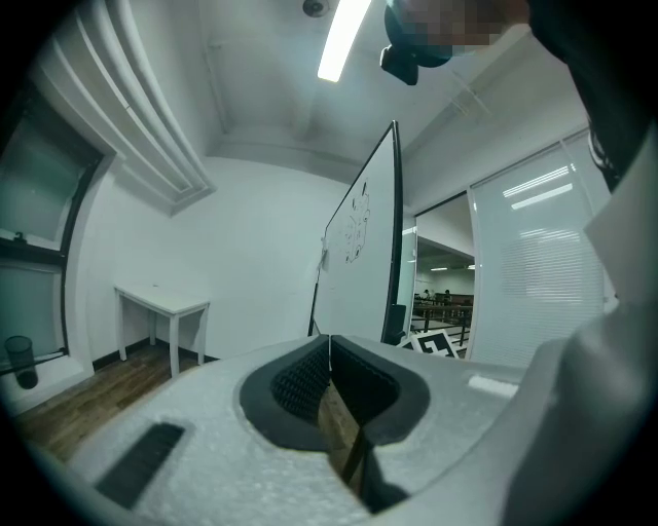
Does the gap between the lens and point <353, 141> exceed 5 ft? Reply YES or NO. YES
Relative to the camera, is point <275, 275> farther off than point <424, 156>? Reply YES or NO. NO
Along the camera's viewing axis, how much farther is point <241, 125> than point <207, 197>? ~0.8 ft
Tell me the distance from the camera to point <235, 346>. ~4.8 ft
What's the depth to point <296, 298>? ~5.5 ft
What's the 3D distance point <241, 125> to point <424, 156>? ~9.8 ft
